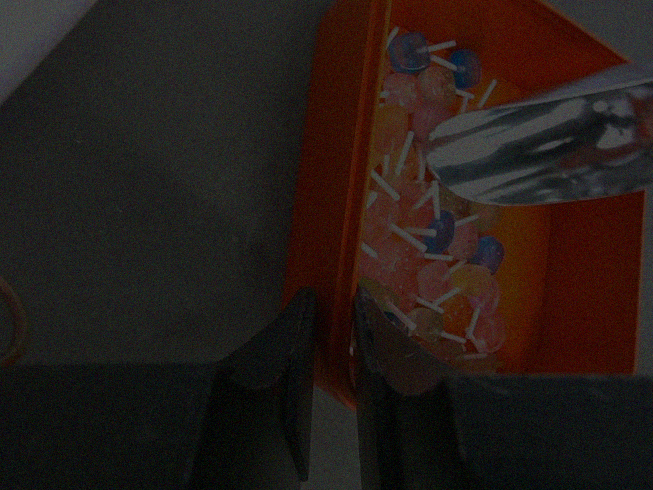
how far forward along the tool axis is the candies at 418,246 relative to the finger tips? 0.048 m.
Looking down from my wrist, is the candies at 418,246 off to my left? Nope.
